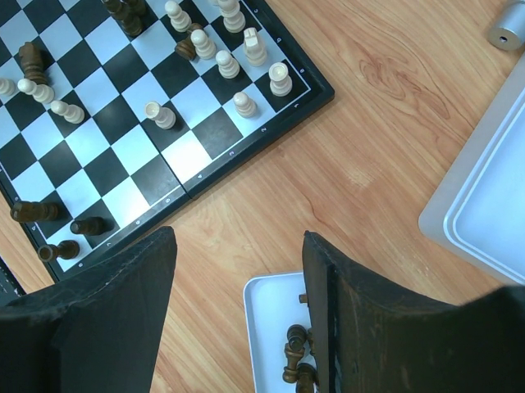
What's the distance to the board at (120,169) from the camera position?
(a) 106mm
(b) 177mm
(c) 296mm
c
Determine the axial distance between the fingertips and the white tray at (276,310).
(a) 29mm
(b) 14mm
(c) 3mm
(d) 6mm
a
gap between jaw tips and the dark pawn at (65,251)?
(a) 377mm
(b) 59mm
(c) 110mm
(d) 203mm
d
How far is the white tray at (276,310) displaced sideways from the gripper fingers?
(a) left 26mm
(b) right 26mm
b
Determine whether the board at (120,169) is positioned to the right of the gripper in the frame.
(a) No
(b) Yes
a
